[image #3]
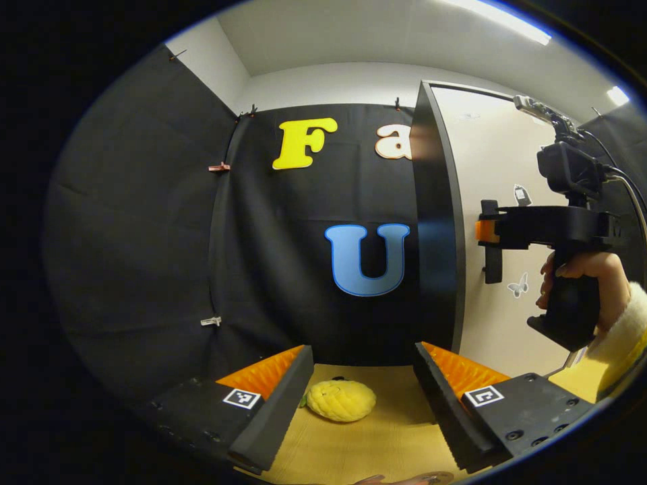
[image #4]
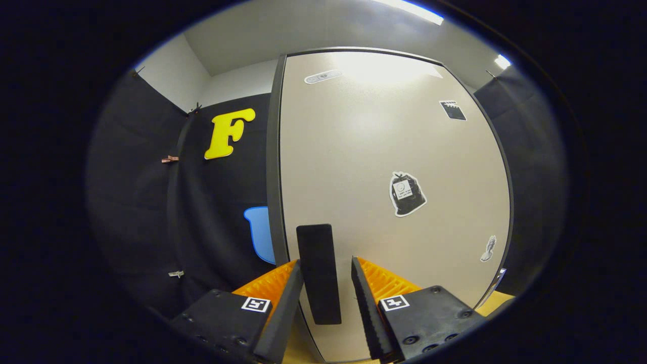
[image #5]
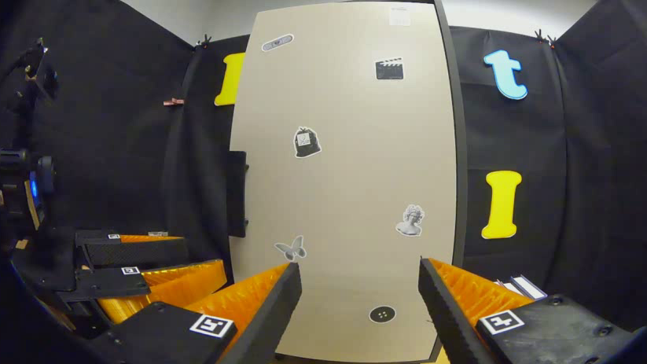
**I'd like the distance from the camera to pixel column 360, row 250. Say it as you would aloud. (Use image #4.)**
Thirteen centimetres.

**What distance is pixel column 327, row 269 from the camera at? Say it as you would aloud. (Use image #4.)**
Eleven centimetres.

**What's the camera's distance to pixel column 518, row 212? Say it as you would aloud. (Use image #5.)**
Seventy centimetres.

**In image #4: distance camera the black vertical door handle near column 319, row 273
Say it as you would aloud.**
Eleven centimetres.

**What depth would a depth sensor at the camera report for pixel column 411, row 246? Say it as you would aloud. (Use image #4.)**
Thirteen centimetres.

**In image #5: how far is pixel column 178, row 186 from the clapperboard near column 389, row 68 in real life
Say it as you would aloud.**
One hundred four centimetres.

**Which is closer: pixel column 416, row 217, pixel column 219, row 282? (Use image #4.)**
Pixel column 416, row 217.

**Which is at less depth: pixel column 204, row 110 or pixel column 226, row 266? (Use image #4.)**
Pixel column 226, row 266.

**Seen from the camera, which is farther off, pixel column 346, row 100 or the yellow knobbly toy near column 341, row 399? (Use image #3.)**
Pixel column 346, row 100.

